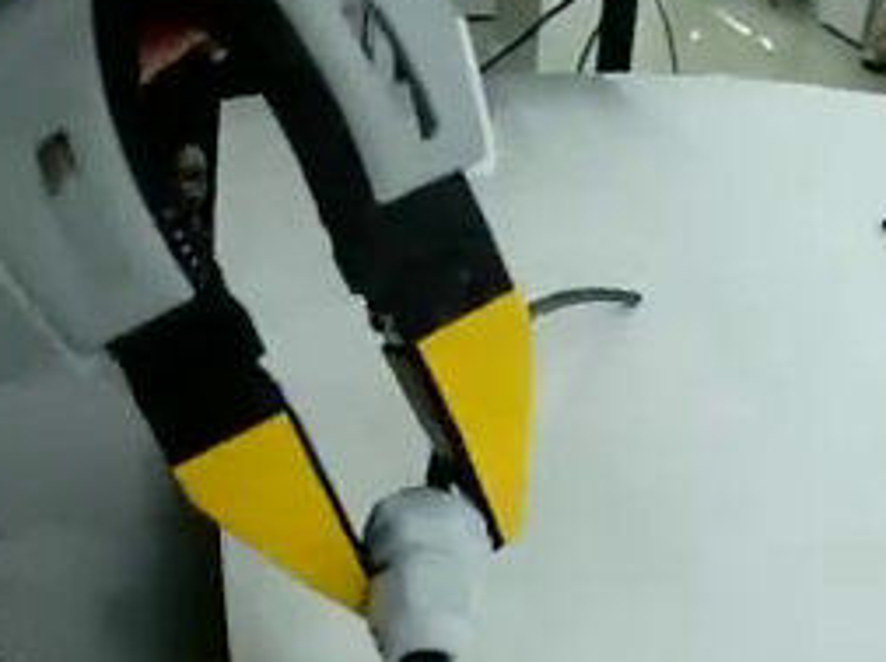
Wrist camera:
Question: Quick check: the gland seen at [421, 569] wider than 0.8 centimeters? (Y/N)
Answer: Y

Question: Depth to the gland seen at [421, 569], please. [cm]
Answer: 12.7

